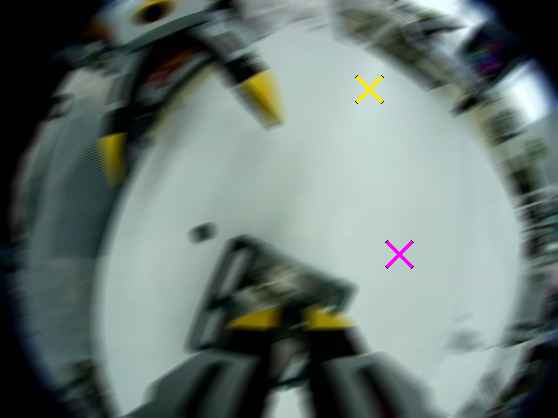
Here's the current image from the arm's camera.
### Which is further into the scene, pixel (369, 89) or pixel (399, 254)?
pixel (369, 89)

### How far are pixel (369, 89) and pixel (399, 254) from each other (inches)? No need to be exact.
approximately 11 inches

